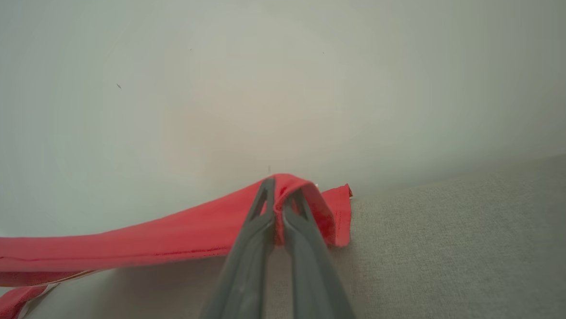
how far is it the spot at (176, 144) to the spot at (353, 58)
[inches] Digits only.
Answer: 13.9
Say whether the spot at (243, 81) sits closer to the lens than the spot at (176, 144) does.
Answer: Yes
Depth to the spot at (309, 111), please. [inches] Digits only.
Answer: 15.0
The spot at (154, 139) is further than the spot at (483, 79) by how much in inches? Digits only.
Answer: 6.5
